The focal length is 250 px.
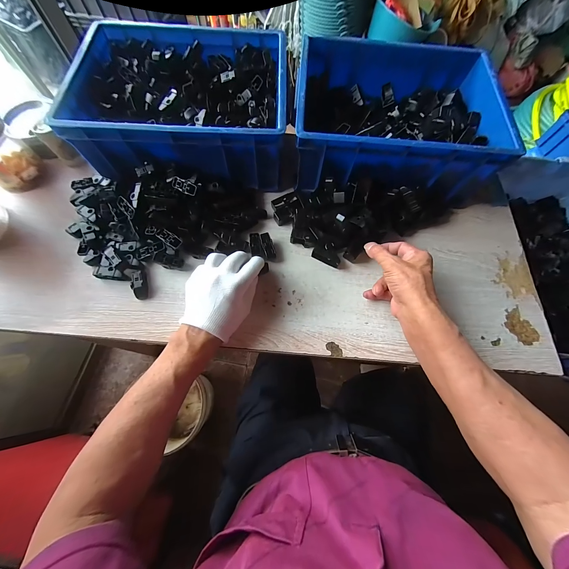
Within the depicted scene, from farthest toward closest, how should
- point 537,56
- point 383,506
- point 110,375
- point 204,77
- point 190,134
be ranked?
point 537,56 > point 110,375 > point 204,77 > point 190,134 > point 383,506

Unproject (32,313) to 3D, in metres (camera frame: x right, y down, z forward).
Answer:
(-0.378, 0.044, 0.370)

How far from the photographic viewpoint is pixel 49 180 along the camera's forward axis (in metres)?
0.475

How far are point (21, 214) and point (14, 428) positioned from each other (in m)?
1.012

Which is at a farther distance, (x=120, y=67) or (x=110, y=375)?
(x=110, y=375)

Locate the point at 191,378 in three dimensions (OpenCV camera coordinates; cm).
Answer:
(-12.3, 12.5, 32.7)

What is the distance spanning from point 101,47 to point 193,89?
17.1 cm

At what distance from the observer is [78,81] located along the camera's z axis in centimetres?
39.6

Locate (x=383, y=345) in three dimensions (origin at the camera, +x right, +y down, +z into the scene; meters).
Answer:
(0.152, 0.093, 0.378)

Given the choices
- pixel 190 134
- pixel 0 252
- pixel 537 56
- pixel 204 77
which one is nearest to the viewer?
pixel 190 134

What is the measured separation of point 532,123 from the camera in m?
1.334

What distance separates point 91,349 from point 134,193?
890 millimetres

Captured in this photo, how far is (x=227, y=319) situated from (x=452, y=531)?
30.7 centimetres

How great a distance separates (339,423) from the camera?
0.397m

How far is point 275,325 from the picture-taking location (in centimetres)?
38.4

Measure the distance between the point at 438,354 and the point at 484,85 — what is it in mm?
479

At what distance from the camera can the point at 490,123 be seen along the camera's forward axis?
16.51 inches

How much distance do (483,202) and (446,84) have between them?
0.812 feet

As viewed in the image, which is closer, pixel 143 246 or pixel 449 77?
pixel 143 246

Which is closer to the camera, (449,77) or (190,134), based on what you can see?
(190,134)

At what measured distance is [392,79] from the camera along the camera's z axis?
1.592ft

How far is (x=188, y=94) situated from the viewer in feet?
1.510

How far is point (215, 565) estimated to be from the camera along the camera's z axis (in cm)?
22.4
